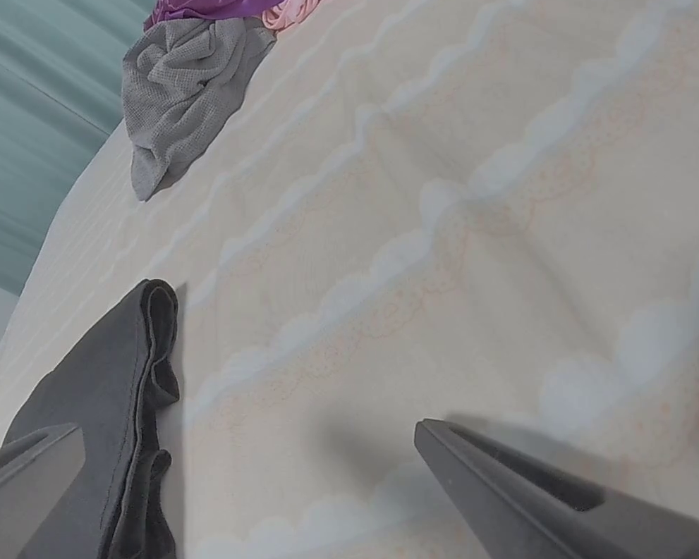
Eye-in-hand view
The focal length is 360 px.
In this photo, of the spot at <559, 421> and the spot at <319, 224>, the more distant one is the spot at <319, 224>.
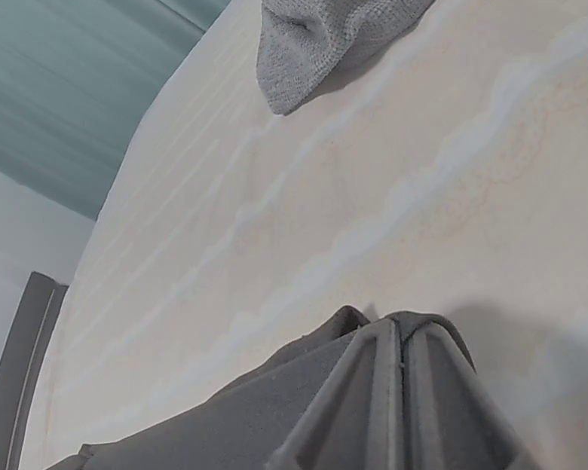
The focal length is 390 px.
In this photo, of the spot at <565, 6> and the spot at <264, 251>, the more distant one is the spot at <264, 251>.
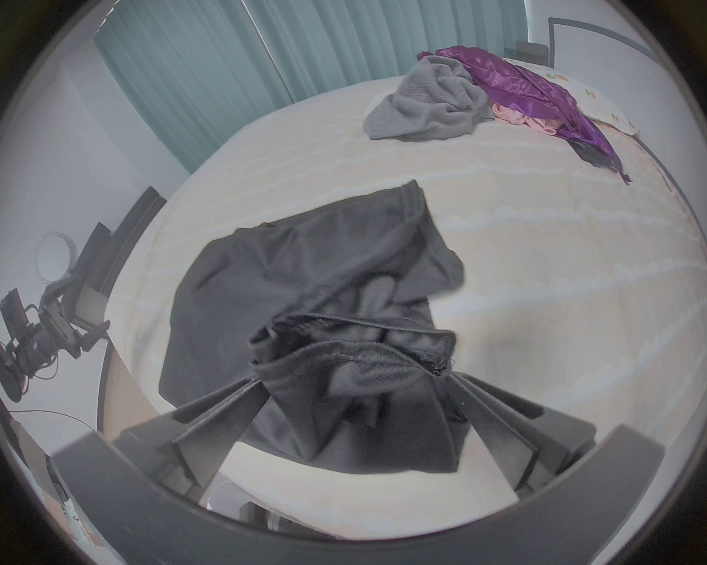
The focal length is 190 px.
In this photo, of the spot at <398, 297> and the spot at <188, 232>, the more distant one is the spot at <188, 232>.
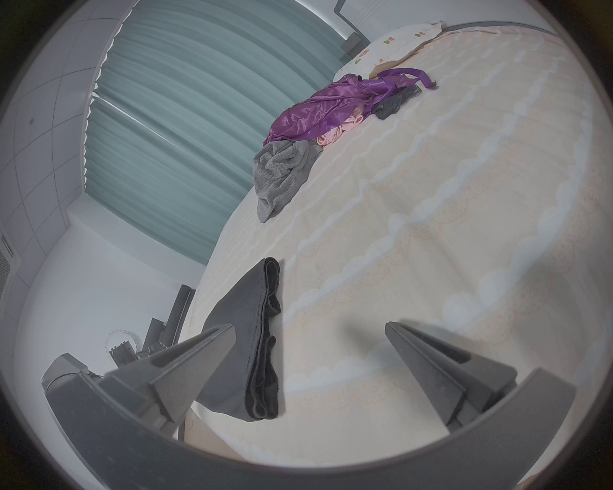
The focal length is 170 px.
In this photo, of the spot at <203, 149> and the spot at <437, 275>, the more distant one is the spot at <203, 149>.
